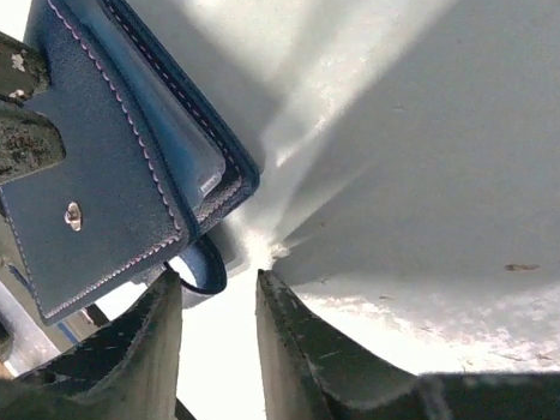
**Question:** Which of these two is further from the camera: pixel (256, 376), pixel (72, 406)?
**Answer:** pixel (256, 376)

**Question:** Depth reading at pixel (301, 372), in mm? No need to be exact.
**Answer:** around 76 mm

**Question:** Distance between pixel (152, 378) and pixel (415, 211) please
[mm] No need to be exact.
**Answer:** around 59 mm

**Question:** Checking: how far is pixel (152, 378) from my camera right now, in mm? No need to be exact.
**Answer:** around 82 mm

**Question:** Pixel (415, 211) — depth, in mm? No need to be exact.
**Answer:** around 105 mm

